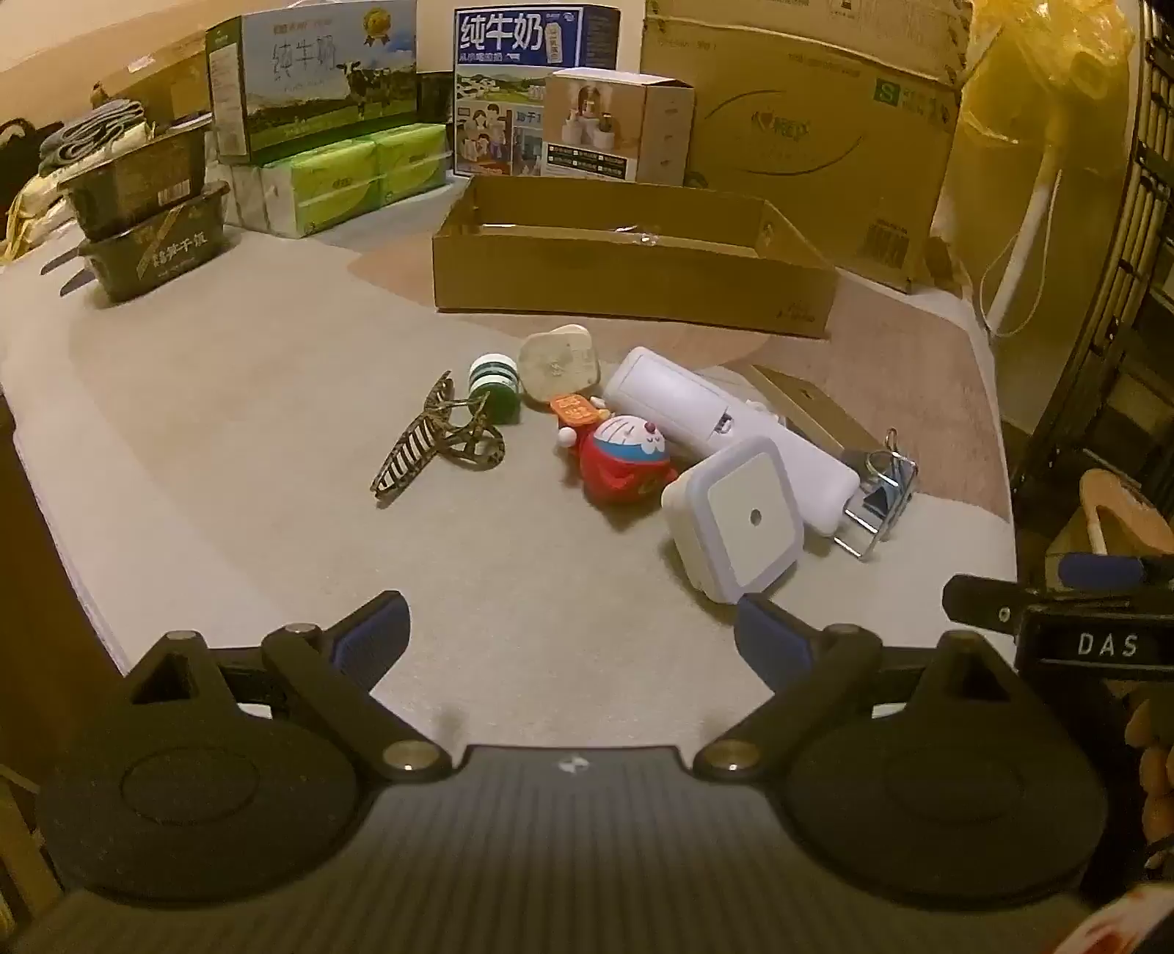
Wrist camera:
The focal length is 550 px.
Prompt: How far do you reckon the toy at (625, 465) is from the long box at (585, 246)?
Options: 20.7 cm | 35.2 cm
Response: 20.7 cm

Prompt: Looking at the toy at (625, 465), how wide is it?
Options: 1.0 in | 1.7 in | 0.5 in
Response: 1.7 in

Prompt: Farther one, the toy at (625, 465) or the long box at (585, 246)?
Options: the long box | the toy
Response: the long box

